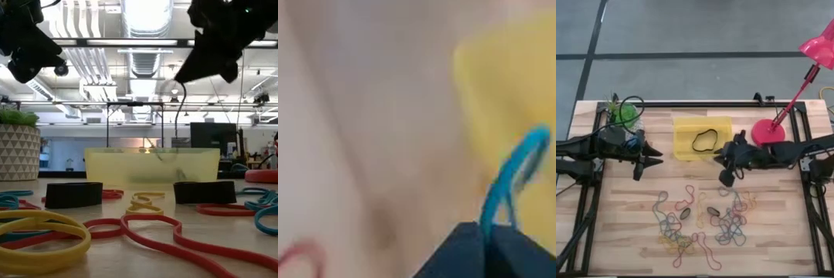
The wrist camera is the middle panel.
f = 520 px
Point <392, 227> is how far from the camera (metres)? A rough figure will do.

~0.30 meters

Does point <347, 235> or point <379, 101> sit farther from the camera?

point <379, 101>

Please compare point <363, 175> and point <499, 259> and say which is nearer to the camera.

point <499, 259>

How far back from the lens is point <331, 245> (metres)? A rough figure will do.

~0.30 meters

